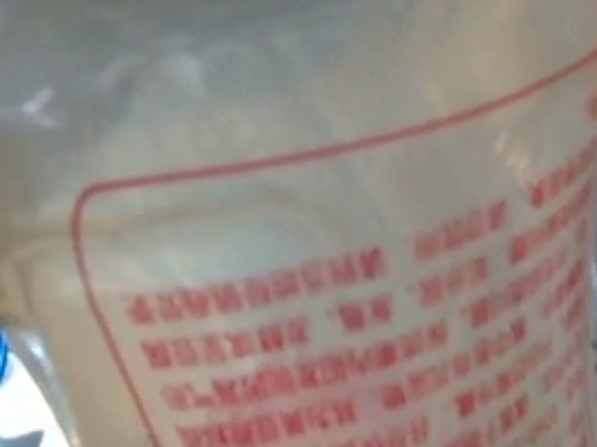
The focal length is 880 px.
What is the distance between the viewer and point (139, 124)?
0.175 feet

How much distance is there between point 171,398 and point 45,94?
2.1cm

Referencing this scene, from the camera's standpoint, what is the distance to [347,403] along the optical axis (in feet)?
0.190

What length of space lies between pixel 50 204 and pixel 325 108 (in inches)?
0.72

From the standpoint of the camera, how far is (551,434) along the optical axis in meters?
0.063

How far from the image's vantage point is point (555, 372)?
0.205 feet

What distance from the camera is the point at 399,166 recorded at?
2.10 inches

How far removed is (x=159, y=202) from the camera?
5.5cm

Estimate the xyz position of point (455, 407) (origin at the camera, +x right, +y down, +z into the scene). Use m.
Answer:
(0.011, 0.012, 0.059)

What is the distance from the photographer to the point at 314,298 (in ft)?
0.183

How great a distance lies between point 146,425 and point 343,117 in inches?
0.97

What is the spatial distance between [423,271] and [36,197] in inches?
0.97

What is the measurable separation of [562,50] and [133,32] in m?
0.028

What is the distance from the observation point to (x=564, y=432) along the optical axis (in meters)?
0.064

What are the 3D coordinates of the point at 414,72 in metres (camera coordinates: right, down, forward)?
(0.007, -0.009, 0.053)

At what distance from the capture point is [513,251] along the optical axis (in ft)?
0.189

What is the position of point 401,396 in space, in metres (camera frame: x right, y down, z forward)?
(0.007, 0.011, 0.058)
